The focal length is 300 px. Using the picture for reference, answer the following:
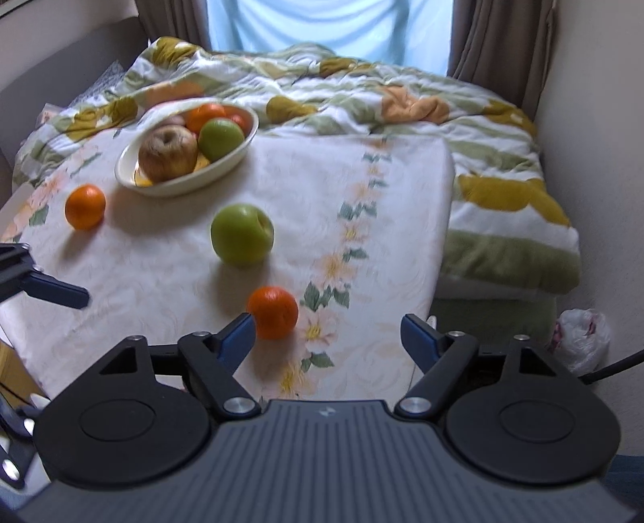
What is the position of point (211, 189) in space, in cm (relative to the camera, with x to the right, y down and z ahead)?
(-12.7, -6.4, 31.2)

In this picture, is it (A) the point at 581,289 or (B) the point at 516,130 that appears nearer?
(A) the point at 581,289

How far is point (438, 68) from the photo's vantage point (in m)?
1.21

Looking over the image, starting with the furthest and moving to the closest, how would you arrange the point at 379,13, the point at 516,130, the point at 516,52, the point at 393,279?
the point at 379,13, the point at 516,52, the point at 516,130, the point at 393,279

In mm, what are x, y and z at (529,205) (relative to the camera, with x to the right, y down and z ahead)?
(329, -67, 401)

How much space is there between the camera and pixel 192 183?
0.936 feet

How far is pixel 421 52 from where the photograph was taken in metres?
1.18

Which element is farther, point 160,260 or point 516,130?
point 516,130

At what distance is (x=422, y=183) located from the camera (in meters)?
0.30

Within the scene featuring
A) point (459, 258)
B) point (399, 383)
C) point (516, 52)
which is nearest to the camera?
point (399, 383)

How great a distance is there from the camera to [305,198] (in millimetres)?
298

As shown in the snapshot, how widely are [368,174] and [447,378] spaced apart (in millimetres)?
277

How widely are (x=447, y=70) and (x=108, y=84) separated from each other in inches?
63.88

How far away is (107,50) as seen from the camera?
1004mm

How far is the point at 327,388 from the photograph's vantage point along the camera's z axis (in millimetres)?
181

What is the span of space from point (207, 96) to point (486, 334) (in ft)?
3.43

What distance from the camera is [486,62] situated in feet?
3.16

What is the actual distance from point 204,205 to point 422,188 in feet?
0.74

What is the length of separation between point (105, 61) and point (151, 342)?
1.68m

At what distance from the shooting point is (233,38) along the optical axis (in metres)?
1.35

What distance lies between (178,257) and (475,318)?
0.43m

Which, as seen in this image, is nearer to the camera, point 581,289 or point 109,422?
point 109,422

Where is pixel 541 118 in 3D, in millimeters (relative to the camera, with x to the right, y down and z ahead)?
(851, -510, 876)
